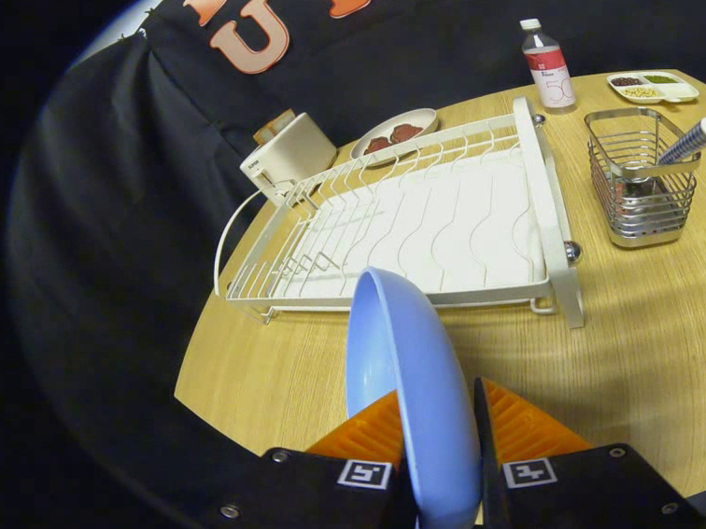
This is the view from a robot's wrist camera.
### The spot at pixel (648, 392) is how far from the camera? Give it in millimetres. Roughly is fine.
109 millimeters.

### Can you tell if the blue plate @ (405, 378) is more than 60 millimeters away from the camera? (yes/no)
Yes.

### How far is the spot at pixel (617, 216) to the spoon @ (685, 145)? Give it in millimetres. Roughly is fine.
98 millimeters.

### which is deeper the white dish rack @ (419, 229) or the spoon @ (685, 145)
The white dish rack.

